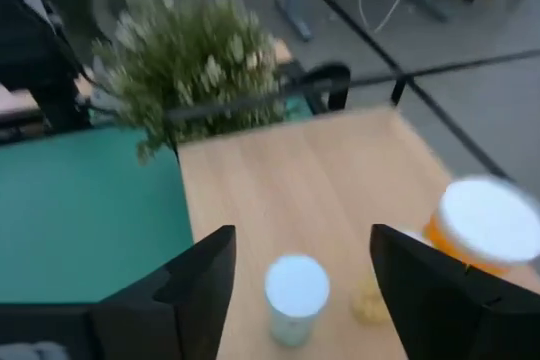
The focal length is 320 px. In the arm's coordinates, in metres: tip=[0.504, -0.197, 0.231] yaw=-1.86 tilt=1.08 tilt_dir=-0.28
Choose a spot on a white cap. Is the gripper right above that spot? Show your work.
White cap: at (493, 218)
Spot straight below the gripper: (297, 277)
Gap right in the picture: about 0.092 m
Gap up in the picture: about 0.027 m
Picture right, in the arm's axes = (cos(yaw), sin(yaw)) = (cos(-1.86), sin(-1.86)) = (-0.285, -0.958)
Picture up, in the arm's axes = (-sin(yaw), cos(yaw)) = (0.958, -0.285)
Move = gap right * picture right + gap up * picture up = 0.092 * (-0.285, -0.958) + 0.027 * (0.958, -0.285) = (0.000, -0.096) m
Goal = tip + move = (0.504, -0.197) + (0.000, -0.096) = (0.504, -0.293) m
Length of the move = sqrt(0.000^2 + (-0.096)^2) = 0.096 m
Lined up (within 0.02 m)? 0.096 >= 0.02, so no
